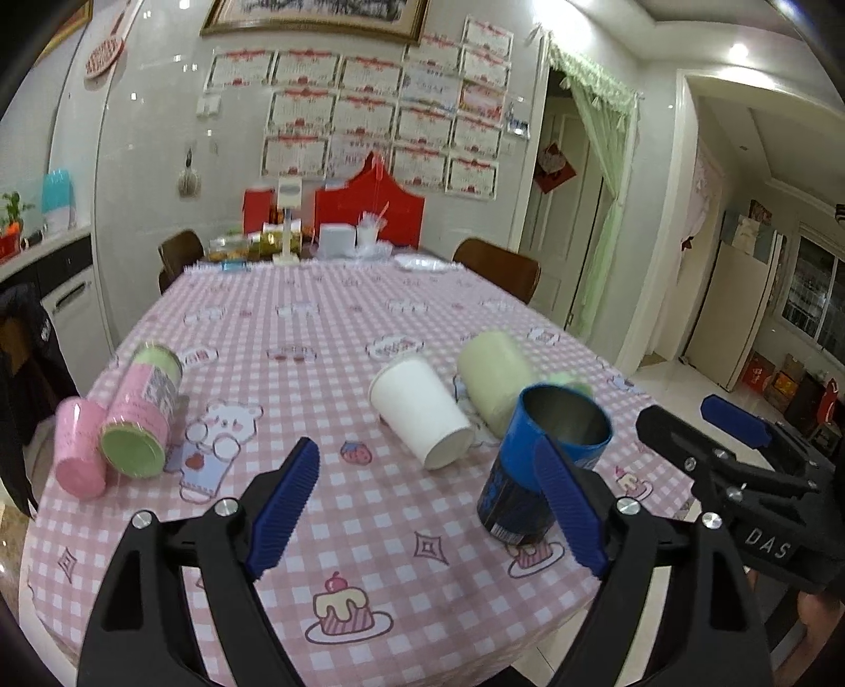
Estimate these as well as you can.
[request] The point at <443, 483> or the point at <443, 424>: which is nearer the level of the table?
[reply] the point at <443, 483>
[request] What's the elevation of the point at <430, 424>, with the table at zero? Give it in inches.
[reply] approx. 1.9 inches
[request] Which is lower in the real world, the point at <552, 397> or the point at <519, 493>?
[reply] the point at <519, 493>
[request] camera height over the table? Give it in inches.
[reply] approx. 8.6 inches
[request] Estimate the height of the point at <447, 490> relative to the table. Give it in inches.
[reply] approx. 0.0 inches
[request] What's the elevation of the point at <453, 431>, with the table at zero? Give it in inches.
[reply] approx. 1.9 inches
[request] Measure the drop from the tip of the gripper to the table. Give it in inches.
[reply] approx. 5.0 inches
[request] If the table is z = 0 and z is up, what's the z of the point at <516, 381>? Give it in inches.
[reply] approx. 2.5 inches
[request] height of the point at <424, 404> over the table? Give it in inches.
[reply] approx. 2.1 inches
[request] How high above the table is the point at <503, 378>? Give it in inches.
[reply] approx. 2.4 inches
